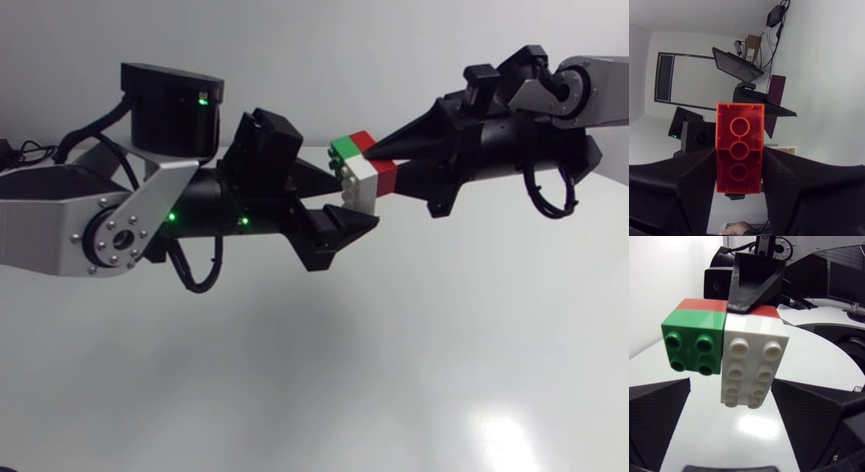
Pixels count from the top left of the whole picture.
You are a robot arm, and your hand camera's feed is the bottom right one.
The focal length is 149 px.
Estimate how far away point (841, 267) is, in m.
1.050
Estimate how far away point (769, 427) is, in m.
0.304
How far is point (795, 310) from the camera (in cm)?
116.4
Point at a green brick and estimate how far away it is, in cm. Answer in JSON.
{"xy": [693, 343], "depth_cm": 7.1}
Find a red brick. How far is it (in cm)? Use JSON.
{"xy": [702, 305], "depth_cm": 8.7}
